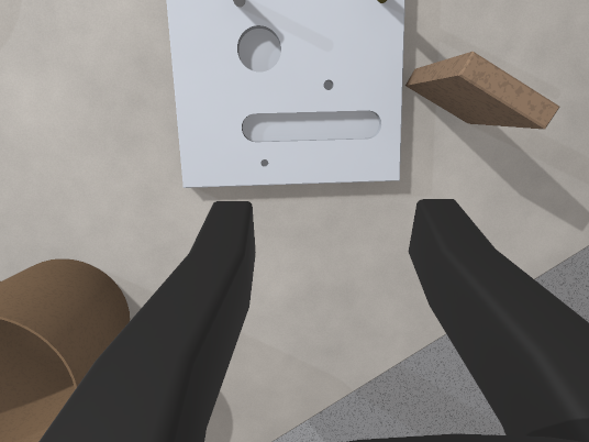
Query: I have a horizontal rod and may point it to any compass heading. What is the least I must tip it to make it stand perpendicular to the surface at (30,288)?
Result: About 2 degrees.
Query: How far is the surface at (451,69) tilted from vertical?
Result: About 0 degrees.
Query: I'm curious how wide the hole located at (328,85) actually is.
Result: About 0.005 m.
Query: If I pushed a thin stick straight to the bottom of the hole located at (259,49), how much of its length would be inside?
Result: About 0.008 m.
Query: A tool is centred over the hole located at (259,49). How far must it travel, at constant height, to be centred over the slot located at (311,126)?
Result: About 0.048 m.
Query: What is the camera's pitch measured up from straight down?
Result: About 15 degrees.
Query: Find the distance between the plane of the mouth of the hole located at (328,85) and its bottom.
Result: About 0.006 m.
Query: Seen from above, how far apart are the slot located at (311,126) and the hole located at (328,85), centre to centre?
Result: About 0.023 m.
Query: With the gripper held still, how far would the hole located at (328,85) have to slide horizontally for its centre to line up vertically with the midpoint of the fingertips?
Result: About 0.044 m.
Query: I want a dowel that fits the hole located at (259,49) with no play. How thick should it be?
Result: About 0.023 m.
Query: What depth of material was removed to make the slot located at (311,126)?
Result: About 0.006 m.
